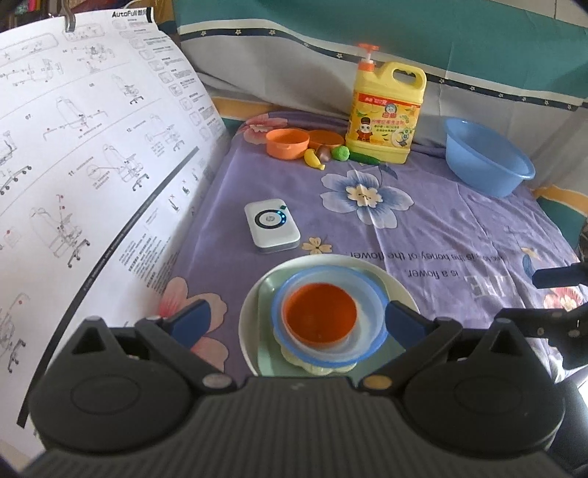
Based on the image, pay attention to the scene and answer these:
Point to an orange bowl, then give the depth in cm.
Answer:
(319, 316), 24.4 cm

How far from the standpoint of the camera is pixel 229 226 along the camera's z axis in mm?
382

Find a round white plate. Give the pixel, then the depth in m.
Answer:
(400,290), 0.290 m

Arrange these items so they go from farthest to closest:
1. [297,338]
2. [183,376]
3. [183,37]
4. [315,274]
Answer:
1. [183,37]
2. [315,274]
3. [297,338]
4. [183,376]

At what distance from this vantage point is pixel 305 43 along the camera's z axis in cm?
55.7

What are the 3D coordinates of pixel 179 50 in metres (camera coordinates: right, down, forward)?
(-0.305, -0.484, 0.545)

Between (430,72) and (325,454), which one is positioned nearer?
(325,454)

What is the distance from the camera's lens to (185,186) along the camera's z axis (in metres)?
0.437

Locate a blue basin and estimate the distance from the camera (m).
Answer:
[484,157], 0.451 m

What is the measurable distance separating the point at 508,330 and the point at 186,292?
1.020ft

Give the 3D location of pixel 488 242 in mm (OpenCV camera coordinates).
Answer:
(340, 11, 398)

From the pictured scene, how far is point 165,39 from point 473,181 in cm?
83.2

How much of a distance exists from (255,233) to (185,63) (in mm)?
531

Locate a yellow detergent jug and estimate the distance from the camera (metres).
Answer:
(386, 110), 0.495 metres

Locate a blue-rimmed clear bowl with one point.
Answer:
(368, 293)

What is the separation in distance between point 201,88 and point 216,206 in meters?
0.404

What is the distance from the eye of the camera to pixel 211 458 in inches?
1.40

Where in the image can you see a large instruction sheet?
[91, 147]

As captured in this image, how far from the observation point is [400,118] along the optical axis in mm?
503

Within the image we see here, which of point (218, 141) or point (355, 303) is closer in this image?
point (355, 303)

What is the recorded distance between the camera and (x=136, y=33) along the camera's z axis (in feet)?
1.360

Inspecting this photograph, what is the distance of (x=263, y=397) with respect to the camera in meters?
0.054

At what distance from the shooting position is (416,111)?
49.3cm
